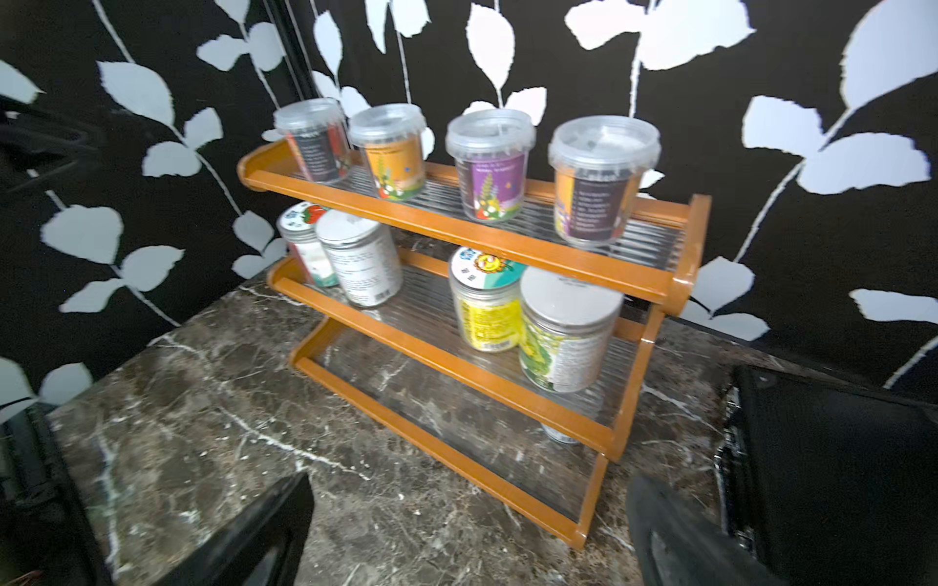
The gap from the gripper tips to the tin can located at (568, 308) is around 188 mm.
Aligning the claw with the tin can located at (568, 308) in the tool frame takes 80 mm right and 32 mm down.
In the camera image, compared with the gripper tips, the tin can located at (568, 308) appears higher.
